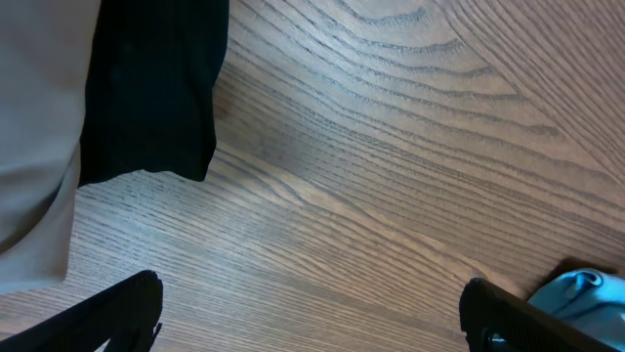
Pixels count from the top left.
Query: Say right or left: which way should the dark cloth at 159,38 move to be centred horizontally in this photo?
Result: Right
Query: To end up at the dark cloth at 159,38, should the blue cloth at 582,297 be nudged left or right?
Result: Left
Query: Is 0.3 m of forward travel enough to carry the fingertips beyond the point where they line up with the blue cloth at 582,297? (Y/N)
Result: Y
